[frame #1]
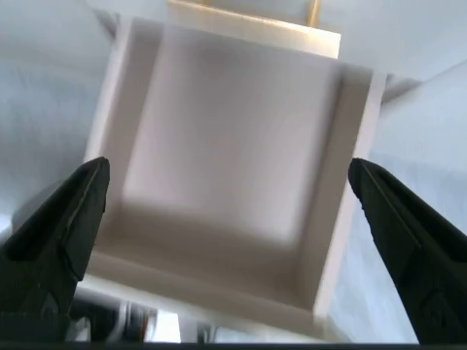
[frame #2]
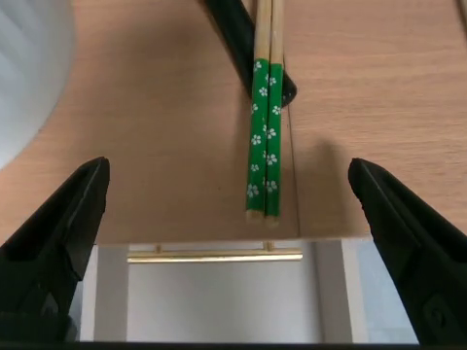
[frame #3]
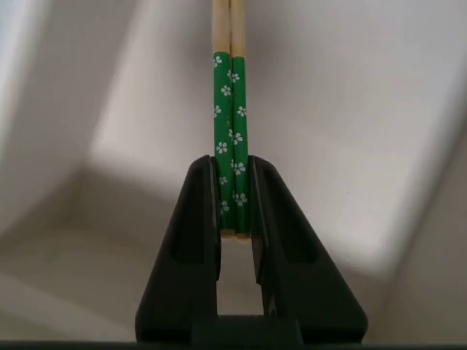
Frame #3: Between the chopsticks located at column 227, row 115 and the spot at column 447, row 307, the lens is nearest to the chopsticks located at column 227, row 115.
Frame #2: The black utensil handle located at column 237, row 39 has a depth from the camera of 15.9 cm.
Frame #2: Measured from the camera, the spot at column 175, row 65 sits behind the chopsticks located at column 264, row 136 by 2.5 cm.
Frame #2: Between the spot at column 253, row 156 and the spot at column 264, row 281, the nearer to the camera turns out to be the spot at column 253, row 156.
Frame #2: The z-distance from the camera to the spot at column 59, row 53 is 15.7 cm.
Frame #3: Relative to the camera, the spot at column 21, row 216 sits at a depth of 23.0 cm.
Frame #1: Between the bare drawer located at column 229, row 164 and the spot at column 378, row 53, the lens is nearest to the spot at column 378, row 53.
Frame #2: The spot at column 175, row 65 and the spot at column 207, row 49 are 1.9 cm apart.
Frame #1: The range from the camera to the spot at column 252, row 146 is 52.3 cm.
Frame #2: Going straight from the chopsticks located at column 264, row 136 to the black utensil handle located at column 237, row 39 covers 5.5 cm.
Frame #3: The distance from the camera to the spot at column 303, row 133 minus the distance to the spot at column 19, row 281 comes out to 7.0 cm.
